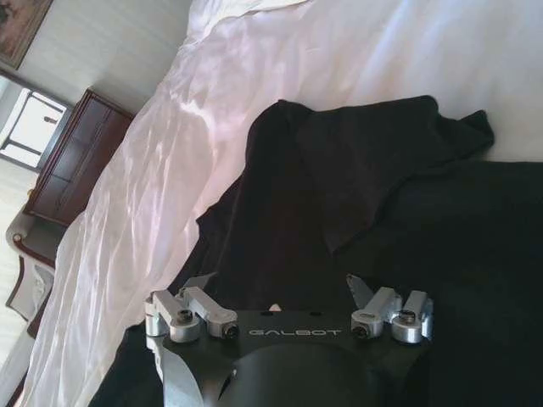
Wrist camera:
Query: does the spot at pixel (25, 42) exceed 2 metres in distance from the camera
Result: Yes.
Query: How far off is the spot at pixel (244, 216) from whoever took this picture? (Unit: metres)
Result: About 0.339 metres.
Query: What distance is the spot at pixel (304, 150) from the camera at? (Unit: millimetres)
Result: About 317 millimetres.
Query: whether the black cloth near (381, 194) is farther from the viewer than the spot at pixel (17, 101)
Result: No.
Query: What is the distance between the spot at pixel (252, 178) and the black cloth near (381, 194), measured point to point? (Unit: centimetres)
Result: About 15.9 centimetres.
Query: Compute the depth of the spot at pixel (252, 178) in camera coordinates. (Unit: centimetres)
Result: About 34.8 centimetres.
